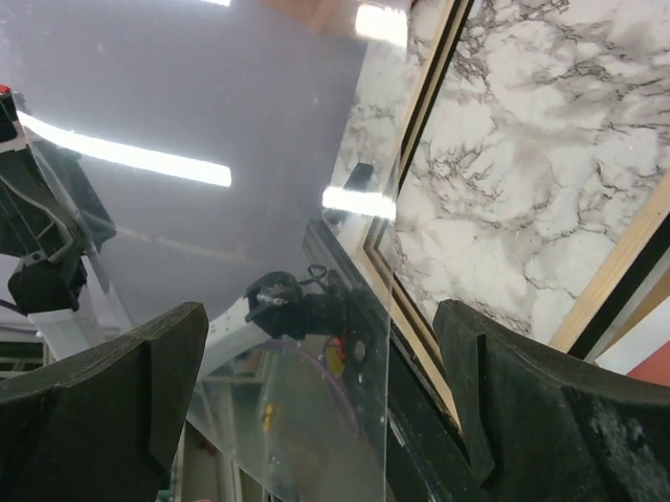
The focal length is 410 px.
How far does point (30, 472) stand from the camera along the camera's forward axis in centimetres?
6.4

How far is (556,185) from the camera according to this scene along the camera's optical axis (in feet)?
1.032

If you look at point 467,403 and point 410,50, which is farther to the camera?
point 410,50

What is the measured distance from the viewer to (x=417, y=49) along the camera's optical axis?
21.27 inches

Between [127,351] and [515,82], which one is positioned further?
[515,82]

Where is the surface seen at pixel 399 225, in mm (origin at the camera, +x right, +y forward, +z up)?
(79, 529, 36)

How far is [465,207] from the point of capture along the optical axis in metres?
0.413

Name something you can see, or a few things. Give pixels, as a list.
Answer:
- thin clear pane [231,127]

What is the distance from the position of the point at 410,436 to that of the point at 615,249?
0.303m

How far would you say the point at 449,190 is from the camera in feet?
1.445

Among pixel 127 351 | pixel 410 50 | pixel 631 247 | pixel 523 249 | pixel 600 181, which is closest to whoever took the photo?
pixel 127 351

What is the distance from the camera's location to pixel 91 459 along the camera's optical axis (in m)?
0.079

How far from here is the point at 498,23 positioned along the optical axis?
0.397 metres

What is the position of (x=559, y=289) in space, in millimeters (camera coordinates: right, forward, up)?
(164, 301, -27)

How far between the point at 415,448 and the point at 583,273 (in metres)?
0.267

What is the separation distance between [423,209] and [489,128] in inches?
4.77

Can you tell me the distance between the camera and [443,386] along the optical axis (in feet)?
1.248

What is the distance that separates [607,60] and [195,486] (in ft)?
9.177
